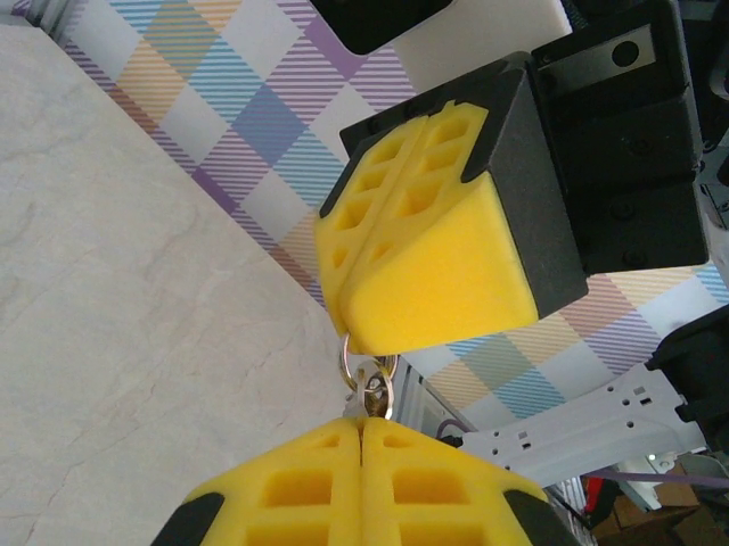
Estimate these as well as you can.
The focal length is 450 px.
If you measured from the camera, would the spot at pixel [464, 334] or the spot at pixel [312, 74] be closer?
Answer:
the spot at pixel [464, 334]
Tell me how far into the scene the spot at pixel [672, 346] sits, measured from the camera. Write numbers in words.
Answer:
thirty-eight centimetres
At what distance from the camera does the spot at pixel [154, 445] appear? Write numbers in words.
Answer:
thirty-nine centimetres
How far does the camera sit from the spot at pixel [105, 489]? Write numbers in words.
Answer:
thirty-four centimetres
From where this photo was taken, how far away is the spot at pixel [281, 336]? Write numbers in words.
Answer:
fifty-nine centimetres
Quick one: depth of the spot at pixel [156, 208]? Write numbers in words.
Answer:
fifty-seven centimetres
